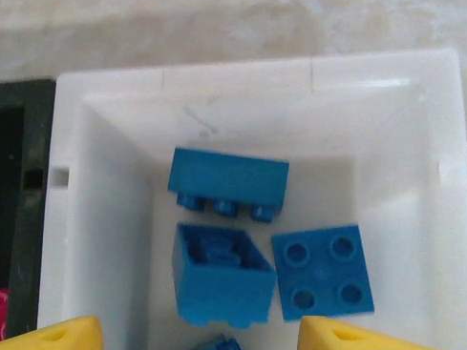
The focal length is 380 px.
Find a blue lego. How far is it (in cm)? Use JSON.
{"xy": [230, 180], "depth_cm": 15.2}
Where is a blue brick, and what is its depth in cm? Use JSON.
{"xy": [223, 279], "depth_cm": 12.5}
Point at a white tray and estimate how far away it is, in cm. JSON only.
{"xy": [368, 127], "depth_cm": 12.7}
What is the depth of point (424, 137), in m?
0.101
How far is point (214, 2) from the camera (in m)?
0.205
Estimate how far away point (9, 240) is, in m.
0.201
